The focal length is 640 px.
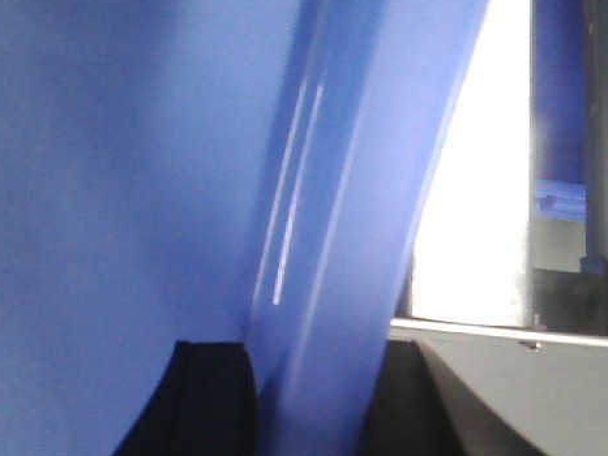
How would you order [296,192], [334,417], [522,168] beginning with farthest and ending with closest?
1. [522,168]
2. [296,192]
3. [334,417]

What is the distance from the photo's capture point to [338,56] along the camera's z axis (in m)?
0.141

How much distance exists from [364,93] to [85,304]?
0.100 meters

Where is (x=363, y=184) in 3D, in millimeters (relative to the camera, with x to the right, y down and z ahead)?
(9, -7, 94)

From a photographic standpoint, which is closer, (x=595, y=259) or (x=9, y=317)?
(x=9, y=317)

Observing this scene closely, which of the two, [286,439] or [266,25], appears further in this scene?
[266,25]

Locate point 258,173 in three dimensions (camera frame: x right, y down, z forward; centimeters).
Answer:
(-1.2, -1.4, 16.5)

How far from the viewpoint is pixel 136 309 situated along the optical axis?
0.533 ft

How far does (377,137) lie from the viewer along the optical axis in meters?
0.094

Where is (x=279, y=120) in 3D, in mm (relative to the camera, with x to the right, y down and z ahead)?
(-6, -28, 166)

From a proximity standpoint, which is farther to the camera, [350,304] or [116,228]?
[116,228]

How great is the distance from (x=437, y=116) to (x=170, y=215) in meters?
0.088

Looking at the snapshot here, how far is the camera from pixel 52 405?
0.533 ft

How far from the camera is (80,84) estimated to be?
15.6 cm

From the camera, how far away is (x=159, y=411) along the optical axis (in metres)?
0.087

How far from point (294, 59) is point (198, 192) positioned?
1.68 inches

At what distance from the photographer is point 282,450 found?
0.321 ft

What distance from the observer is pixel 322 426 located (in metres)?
0.093

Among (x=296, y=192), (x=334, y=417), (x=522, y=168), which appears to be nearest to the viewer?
(x=334, y=417)

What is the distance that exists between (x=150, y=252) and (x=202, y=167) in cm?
2.6

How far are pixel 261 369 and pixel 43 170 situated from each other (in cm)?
8.2

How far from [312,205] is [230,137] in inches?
1.96

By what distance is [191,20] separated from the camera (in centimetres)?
16.1
